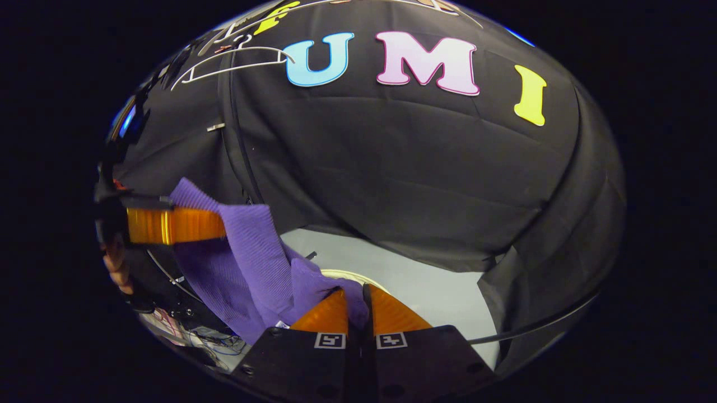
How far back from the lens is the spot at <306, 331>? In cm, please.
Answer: around 6.6 centimeters
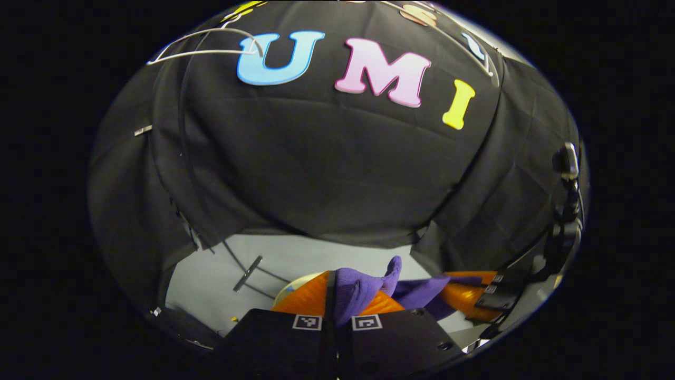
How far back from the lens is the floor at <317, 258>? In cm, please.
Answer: around 88.3 centimeters
